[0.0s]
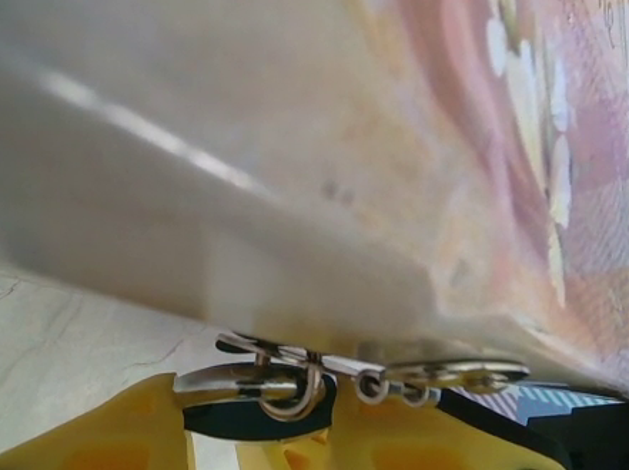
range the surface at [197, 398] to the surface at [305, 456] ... 2.0 inches
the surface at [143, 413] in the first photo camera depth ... 3.0 inches
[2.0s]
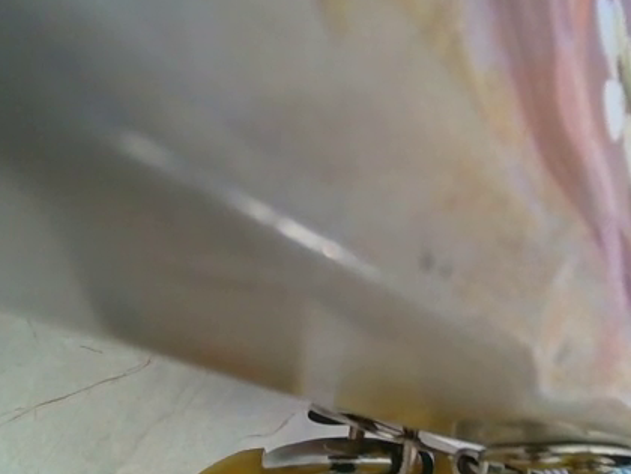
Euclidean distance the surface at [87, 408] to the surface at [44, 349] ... 0.8 inches
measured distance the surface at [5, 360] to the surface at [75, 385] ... 0.8 inches
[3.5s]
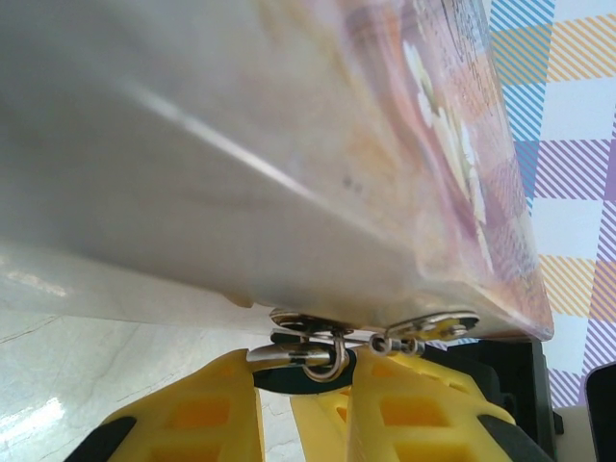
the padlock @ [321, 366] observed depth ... 3.2 inches
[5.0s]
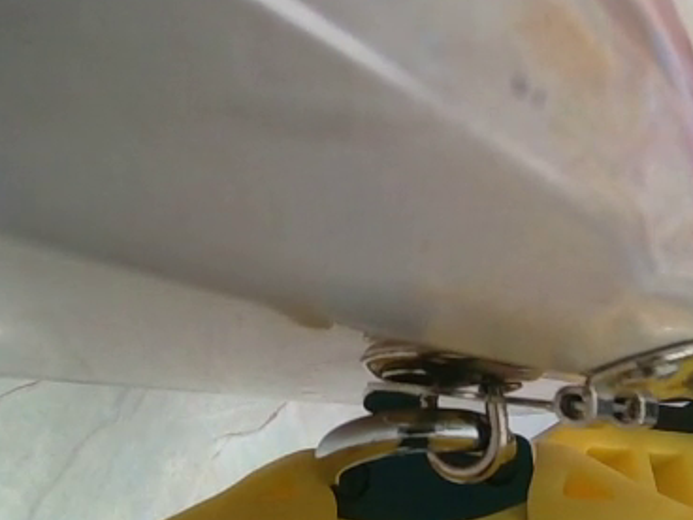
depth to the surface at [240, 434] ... 8.6 inches
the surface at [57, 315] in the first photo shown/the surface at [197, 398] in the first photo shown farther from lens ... the surface at [57, 315] in the first photo shown
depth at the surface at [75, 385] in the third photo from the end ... 5.6 inches
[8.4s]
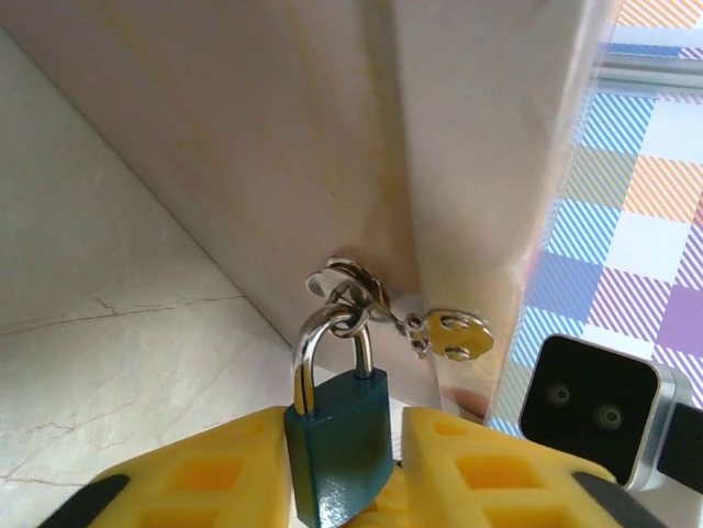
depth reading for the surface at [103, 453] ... 4.5 inches
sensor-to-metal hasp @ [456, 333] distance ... 3.3 inches
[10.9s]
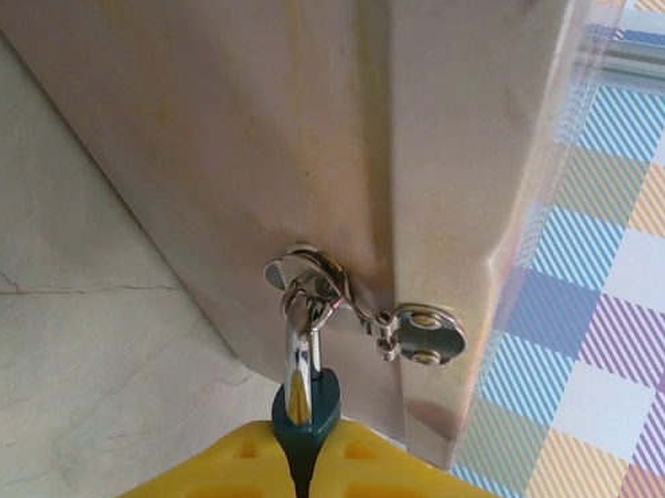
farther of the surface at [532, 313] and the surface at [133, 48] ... the surface at [532, 313]
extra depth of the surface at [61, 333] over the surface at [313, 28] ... 2.6 inches
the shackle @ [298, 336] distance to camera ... 3.3 inches
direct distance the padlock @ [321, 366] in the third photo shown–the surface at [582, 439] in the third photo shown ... 4.6 inches
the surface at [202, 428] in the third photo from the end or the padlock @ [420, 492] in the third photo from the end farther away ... the surface at [202, 428] in the third photo from the end
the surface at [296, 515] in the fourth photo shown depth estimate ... 3.0 inches
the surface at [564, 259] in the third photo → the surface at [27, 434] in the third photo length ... 26.2 inches
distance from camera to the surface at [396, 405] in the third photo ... 2.8 inches
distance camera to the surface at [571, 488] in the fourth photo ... 3.1 inches
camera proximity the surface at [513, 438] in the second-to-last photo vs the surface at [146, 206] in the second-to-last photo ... the surface at [513, 438] in the second-to-last photo
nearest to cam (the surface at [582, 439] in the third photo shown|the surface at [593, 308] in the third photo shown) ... the surface at [582, 439] in the third photo shown
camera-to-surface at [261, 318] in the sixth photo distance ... 5.7 inches
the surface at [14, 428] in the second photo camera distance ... 5.1 inches
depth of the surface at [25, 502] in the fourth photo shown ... 6.6 inches
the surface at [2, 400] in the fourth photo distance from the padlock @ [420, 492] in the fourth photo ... 4.1 inches
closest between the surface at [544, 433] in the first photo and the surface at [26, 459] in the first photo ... the surface at [26, 459] in the first photo
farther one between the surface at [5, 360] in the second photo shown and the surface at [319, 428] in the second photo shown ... the surface at [319, 428] in the second photo shown
